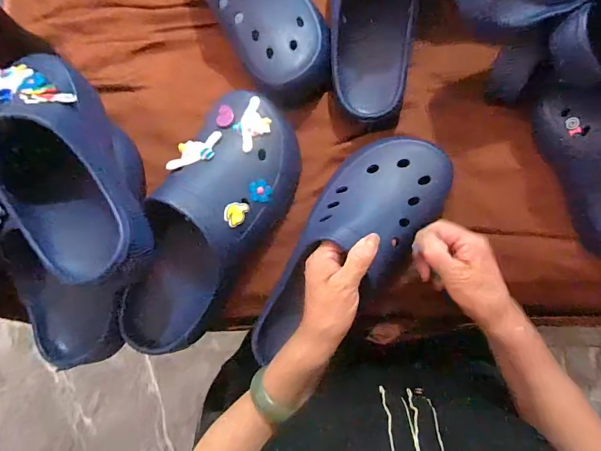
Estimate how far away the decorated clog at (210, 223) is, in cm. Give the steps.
Edge pixels: (281, 111), (124, 340)
True size ≈ 29.4 cm
Apparent size = √((281 - 124)² + (340 - 111)²) = 278 px
Focal length ≈ 400 px
Distance from the camera = focal length · true size / apparent size = 400 · 29.4 / 278 = 42.3 cm
